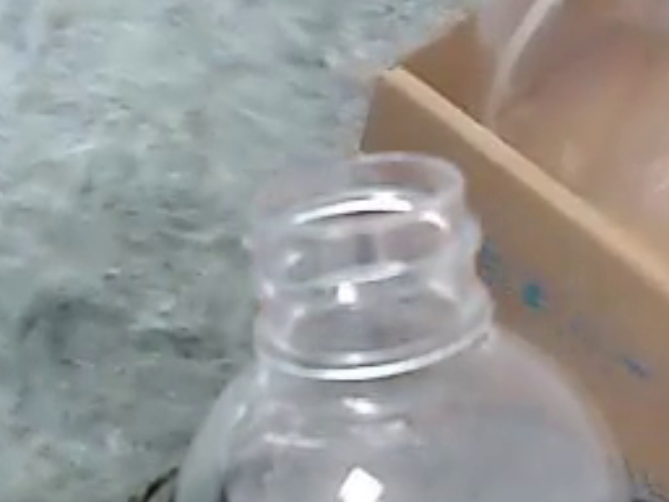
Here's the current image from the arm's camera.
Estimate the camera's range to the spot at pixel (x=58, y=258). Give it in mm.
The photo places the spot at pixel (x=58, y=258) at a depth of 246 mm.

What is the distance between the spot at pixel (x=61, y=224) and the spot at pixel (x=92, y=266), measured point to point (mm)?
The distance from the spot at pixel (x=61, y=224) to the spot at pixel (x=92, y=266) is 12 mm.

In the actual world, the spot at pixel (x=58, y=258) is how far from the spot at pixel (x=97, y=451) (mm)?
The spot at pixel (x=58, y=258) and the spot at pixel (x=97, y=451) sit about 45 mm from each other.

